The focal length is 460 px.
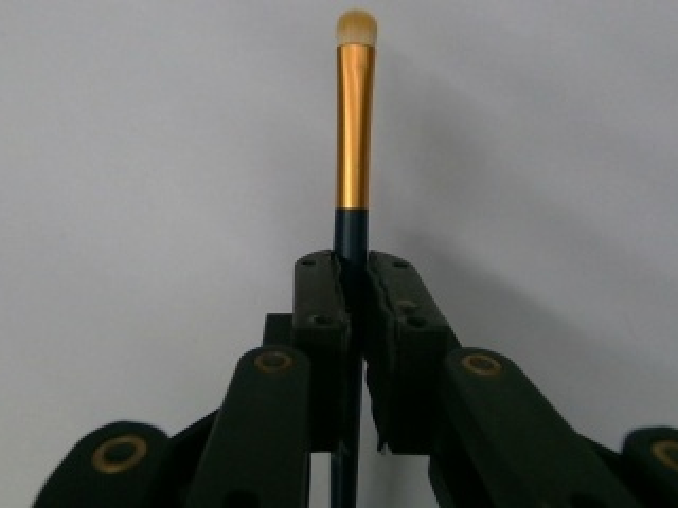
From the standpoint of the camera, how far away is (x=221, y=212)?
0.467ft

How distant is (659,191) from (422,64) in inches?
2.91

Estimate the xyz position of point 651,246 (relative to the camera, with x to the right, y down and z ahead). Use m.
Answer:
(0.083, -0.002, 0.128)

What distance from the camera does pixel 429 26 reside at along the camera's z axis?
14.2 centimetres

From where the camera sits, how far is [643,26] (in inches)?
5.31

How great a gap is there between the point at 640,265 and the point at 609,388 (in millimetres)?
34

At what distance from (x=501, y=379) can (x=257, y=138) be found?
0.350 ft

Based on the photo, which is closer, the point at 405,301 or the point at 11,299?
the point at 405,301

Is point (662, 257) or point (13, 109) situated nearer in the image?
point (662, 257)

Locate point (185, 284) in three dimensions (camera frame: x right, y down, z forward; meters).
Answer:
(-0.048, 0.010, 0.141)

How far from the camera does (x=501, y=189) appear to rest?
5.28 inches

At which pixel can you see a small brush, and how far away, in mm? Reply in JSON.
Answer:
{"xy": [354, 128], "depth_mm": 85}

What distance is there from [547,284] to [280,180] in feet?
0.27

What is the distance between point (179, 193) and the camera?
0.475ft

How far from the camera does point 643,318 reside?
127 mm

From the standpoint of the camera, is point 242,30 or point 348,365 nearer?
point 348,365

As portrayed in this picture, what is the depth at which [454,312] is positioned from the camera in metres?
0.13

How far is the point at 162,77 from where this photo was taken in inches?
5.90
